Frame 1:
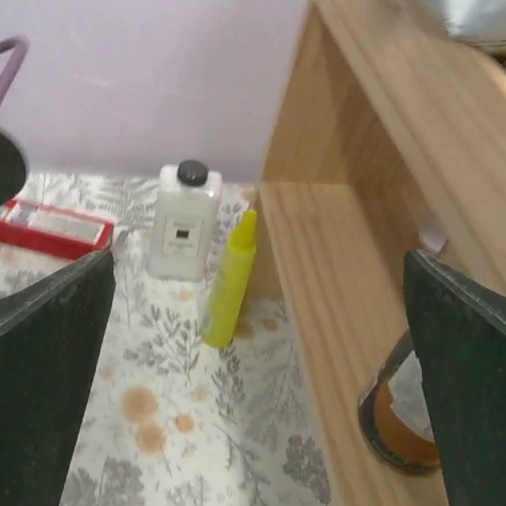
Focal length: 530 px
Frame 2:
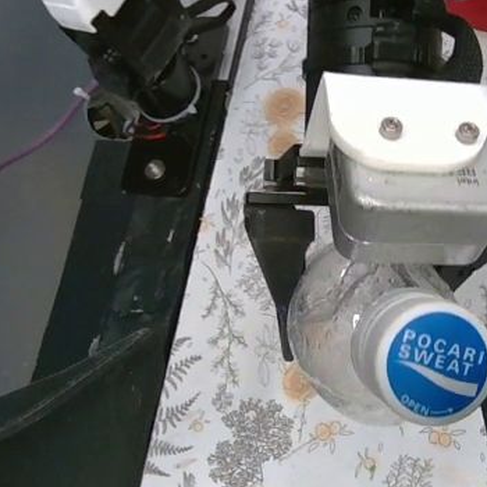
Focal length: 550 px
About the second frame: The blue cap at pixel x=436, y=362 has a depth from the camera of 12 cm.
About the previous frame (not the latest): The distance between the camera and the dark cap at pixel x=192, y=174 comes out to 61 cm.
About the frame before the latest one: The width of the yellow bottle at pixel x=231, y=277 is 4 cm.
